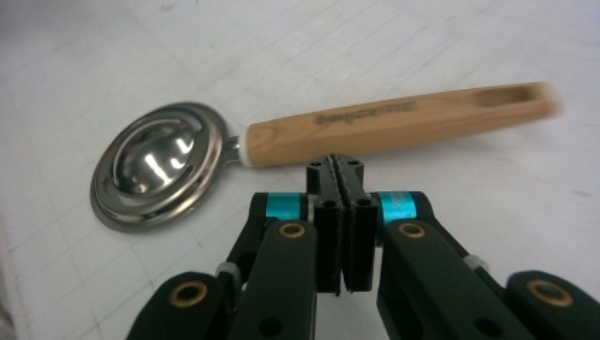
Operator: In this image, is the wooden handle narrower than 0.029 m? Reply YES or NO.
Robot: YES
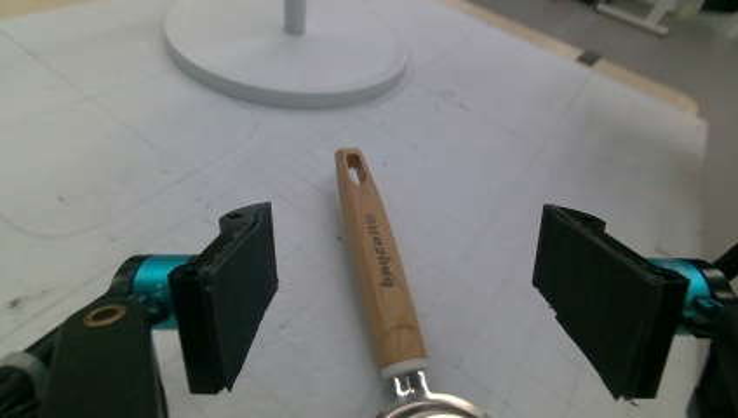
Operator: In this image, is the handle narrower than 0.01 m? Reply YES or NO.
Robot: NO
